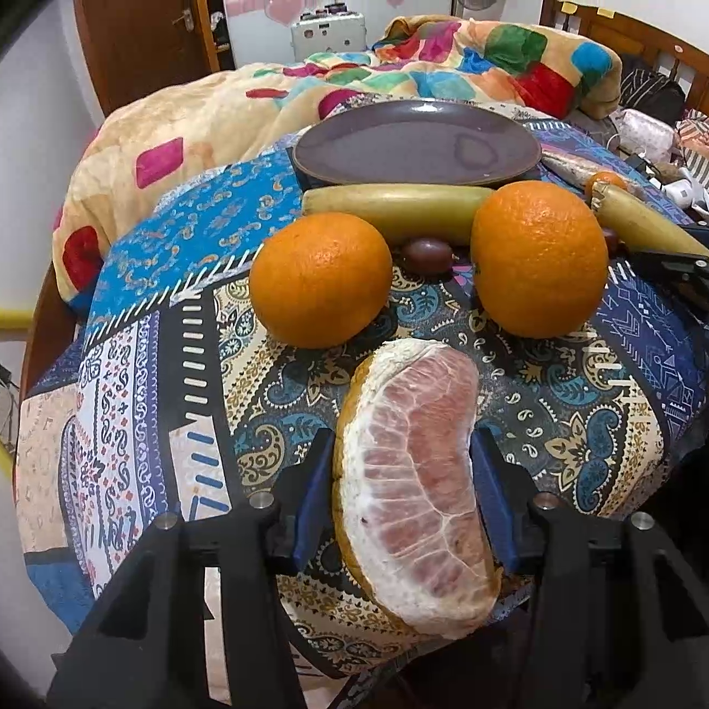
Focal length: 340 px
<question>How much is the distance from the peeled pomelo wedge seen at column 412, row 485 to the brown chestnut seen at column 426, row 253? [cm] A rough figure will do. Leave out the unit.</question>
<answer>11</answer>
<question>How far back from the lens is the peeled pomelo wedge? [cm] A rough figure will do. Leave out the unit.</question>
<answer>10</answer>
